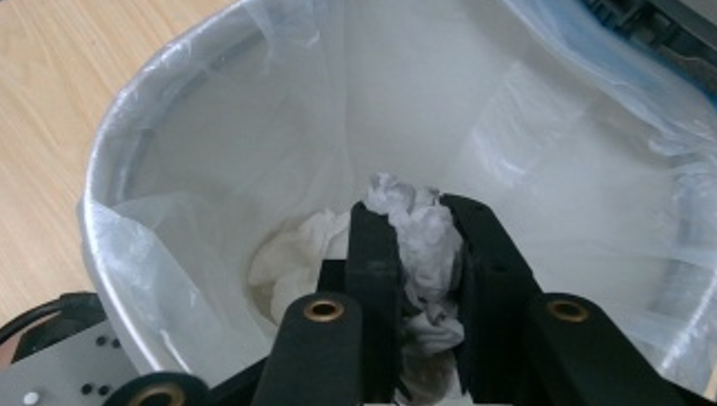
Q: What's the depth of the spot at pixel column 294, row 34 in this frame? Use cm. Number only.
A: 19.6
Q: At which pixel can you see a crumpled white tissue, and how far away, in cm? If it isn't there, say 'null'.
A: column 416, row 254, 9.2cm
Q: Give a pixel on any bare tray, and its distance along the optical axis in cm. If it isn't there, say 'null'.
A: null
